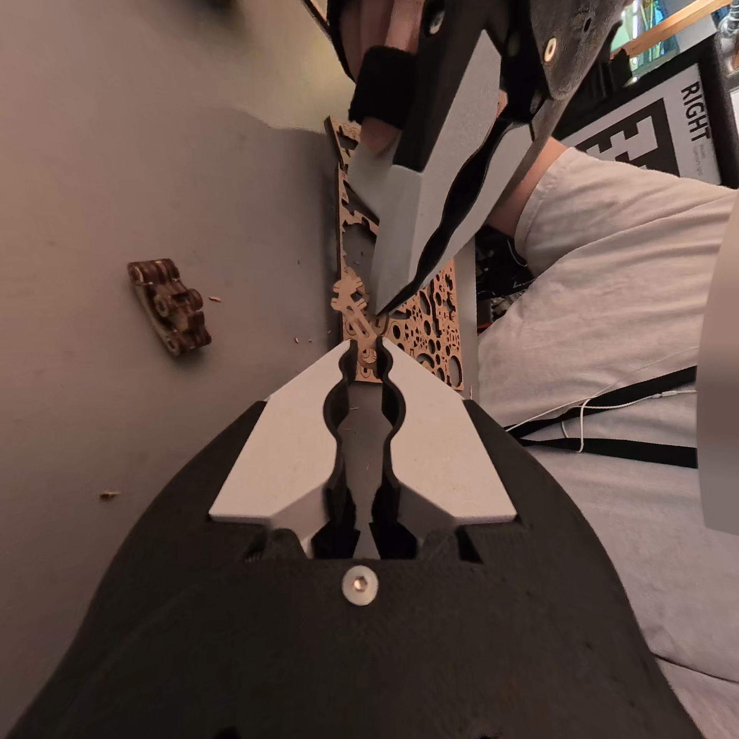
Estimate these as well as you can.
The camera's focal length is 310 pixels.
Taking depth into account, what's the distance between the surface at [731, 596] and the surface at [102, 301], in cm? Format: JSON
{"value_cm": 36.6}
Taking depth into account, what's the distance between the surface at [451, 162] and the surface at [186, 397], in cm? Format: JSON
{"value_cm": 13.1}
Taking depth into account, what's the distance between the surface at [666, 492] and the surface at [672, 574], in cm? Format: JSON
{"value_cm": 5.3}
How far into the scene is the surface at [186, 397], counting from the camera, in cm? Format: JSON
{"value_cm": 11.2}
